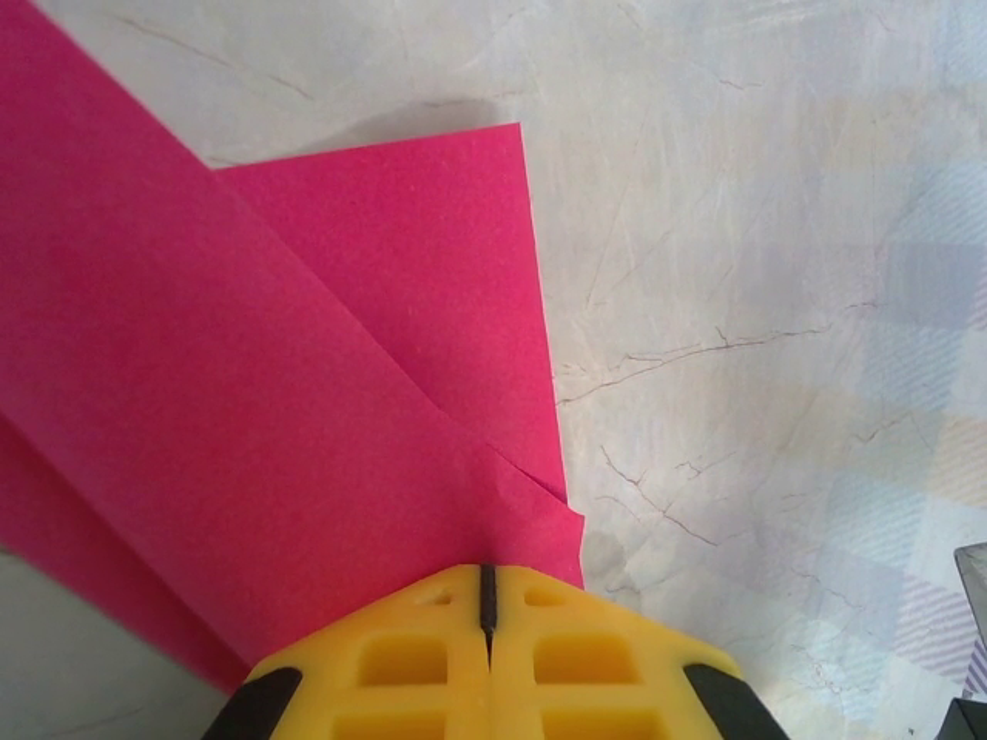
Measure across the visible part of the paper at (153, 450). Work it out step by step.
True size: about 3.8 cm
Edge pixels: (49, 569), (311, 270)
Apparent size = sqrt((311 - 49)^2 + (569 - 270)^2) = 398 px
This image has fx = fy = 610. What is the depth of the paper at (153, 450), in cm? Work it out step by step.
Depth = focal length * true size / apparent size = 610 * 3.8 / 398 = 5.8 cm
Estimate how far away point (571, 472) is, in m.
0.106
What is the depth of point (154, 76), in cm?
5.5
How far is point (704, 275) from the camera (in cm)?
12.4
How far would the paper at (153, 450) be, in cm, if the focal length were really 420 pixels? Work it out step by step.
Depth = focal length * true size / apparent size = 420 * 3.8 / 398 = 4.0 cm
